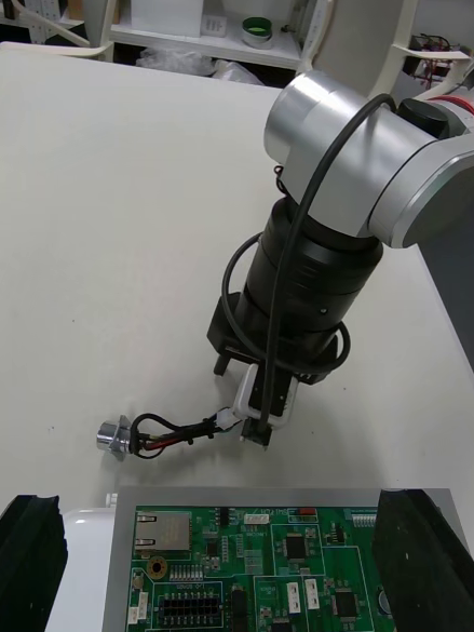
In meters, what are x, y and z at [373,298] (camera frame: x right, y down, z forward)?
(0.182, -0.023, 0.569)

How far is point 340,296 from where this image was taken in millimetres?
306

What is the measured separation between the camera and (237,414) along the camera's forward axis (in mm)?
324

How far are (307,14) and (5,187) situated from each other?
2.699 metres

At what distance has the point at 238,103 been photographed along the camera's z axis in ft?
2.688

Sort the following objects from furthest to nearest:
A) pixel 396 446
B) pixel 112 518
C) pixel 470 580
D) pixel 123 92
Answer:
pixel 123 92 > pixel 396 446 > pixel 112 518 > pixel 470 580

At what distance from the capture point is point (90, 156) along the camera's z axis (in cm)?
64.2

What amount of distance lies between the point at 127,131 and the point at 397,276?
49.0 centimetres

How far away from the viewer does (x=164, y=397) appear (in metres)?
0.436

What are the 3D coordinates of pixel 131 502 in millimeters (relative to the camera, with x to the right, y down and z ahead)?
(-55, 97, 218)

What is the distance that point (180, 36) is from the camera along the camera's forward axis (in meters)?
2.440

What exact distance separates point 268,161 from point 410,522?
691 mm

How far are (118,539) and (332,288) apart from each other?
20.1 cm

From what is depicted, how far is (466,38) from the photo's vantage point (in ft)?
9.689

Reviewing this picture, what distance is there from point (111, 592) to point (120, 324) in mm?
317

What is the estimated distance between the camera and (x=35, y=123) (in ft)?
2.205

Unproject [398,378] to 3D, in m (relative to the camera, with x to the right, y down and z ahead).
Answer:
(0.189, 0.073, 0.495)

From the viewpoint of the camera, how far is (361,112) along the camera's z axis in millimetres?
233

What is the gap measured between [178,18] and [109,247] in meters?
2.443

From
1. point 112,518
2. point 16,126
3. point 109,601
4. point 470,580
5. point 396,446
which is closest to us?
point 470,580

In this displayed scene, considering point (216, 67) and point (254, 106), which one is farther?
point (216, 67)

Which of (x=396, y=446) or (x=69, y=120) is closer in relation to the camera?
(x=396, y=446)

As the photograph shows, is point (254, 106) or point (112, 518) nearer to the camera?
point (112, 518)
